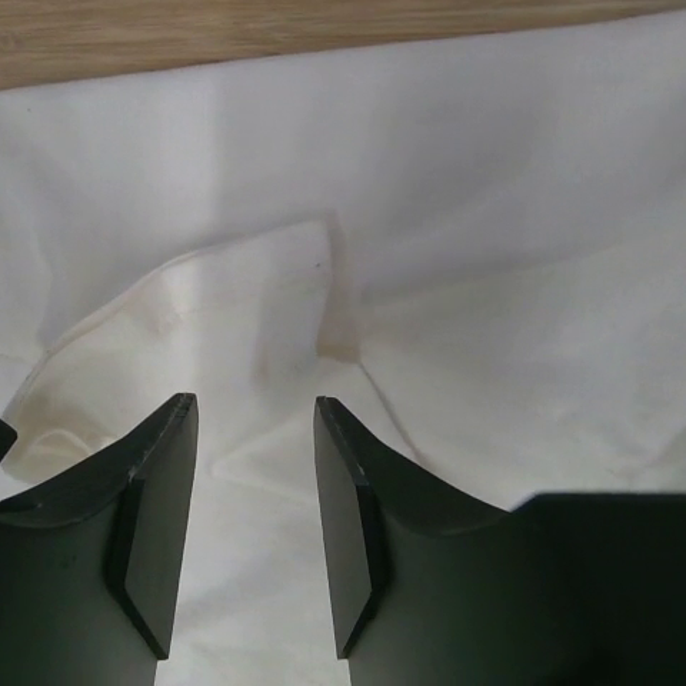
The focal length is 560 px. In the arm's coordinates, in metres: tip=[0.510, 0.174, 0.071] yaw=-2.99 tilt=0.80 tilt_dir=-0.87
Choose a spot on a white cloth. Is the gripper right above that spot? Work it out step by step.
White cloth: at (452, 236)
Going straight down, the gripper lands at: (319, 370)
Offset right in the image ≈ 0.040 m
Offset up in the image ≈ 0.045 m
Image right, in the arm's axes = (cos(yaw), sin(yaw)) = (cos(-2.99), sin(-2.99)) = (-0.989, -0.151)
Image up, in the arm's axes = (-sin(yaw), cos(yaw)) = (0.151, -0.989)
Move = offset right * image right + offset up * image up = 0.040 * (-0.989, -0.151) + 0.045 * (0.151, -0.989) = (-0.033, -0.051) m
Target = tip + move = (0.510, 0.174) + (-0.033, -0.051) = (0.477, 0.123) m
Length of the move = sqrt((-0.033)^2 + (-0.051)^2) = 0.061 m
Lined up (within 0.02 m)? 0.061 >= 0.02, so no
